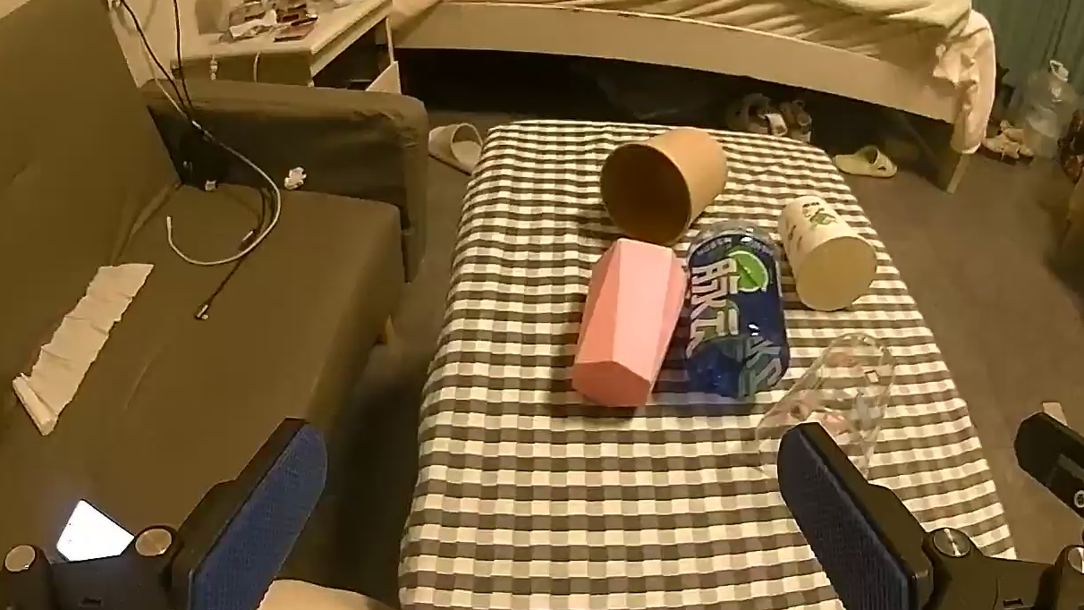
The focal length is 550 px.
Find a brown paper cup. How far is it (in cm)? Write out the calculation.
Position in the image: (657, 183)
Opposite edges: (616, 224), (707, 132)
Size in the image = √((707 - 616)² + (224 - 132)²) = 129 px
Physical size ≈ 11.3 cm
Distance from the camera = focal length · physical size / size in the image = 550 · 11.3 / 129 = 48.2 cm
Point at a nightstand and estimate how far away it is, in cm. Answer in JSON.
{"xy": [364, 54], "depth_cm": 132.5}
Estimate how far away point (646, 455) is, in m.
0.32
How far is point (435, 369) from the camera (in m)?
0.36
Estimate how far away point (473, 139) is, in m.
1.49
